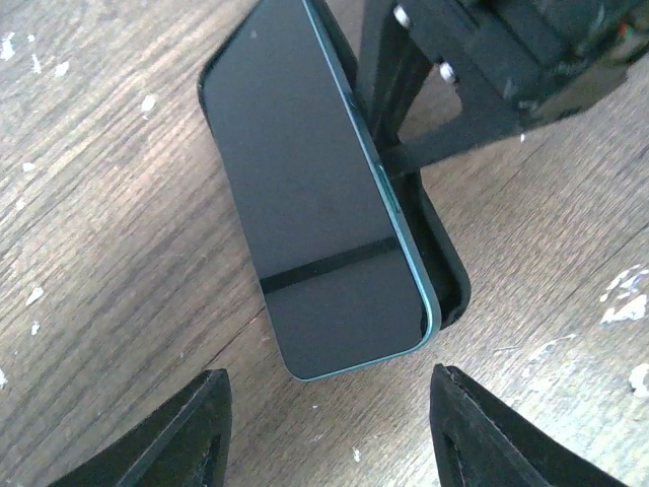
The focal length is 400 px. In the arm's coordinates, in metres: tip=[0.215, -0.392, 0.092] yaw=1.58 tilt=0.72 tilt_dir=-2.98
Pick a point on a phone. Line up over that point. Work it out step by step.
Phone: at (352, 303)
Going straight down, the gripper lands at: (356, 376)
Offset right in the image ≈ 0.003 m
Offset up in the image ≈ 0.026 m
Image right, in the arm's axes = (cos(yaw), sin(yaw)) = (cos(1.58), sin(1.58)) = (-0.009, 1.000)
Image up, in the arm's axes = (-sin(yaw), cos(yaw)) = (-1.000, -0.009)
Move = offset right × image right + offset up × image up = 0.003 × (-0.009, 1.000) + 0.026 × (-1.000, -0.009) = (-0.026, 0.003) m
Target = tip + move = (0.215, -0.392) + (-0.026, 0.003) = (0.189, -0.389) m
Distance to move = √((-0.026)² + 0.003²) = 0.026 m
Lined up to begin with (within 0.02 m)? 0.026 ≥ 0.02, so no
